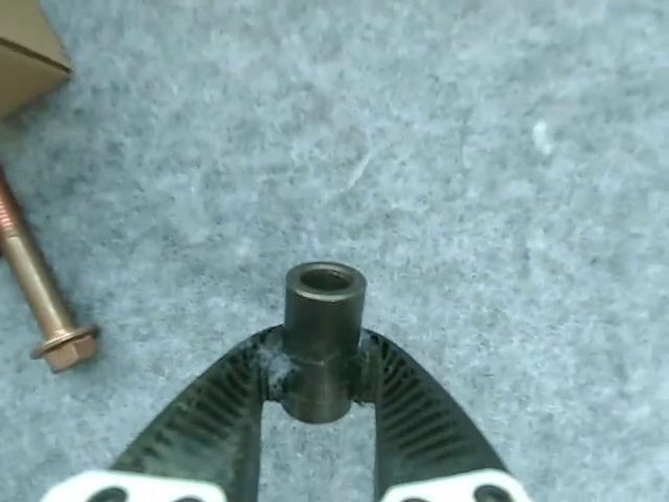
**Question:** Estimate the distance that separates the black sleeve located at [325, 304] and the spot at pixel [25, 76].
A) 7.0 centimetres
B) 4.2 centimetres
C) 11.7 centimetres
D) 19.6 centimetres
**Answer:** C

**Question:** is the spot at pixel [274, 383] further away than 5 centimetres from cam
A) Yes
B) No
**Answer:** A

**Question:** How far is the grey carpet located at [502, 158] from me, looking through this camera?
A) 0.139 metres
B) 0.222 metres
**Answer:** A

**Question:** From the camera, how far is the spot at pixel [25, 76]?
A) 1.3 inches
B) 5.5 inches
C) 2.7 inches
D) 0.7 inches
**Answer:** B

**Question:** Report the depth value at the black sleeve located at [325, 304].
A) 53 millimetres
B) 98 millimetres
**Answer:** B

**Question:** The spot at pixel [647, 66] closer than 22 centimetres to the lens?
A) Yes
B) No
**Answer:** A

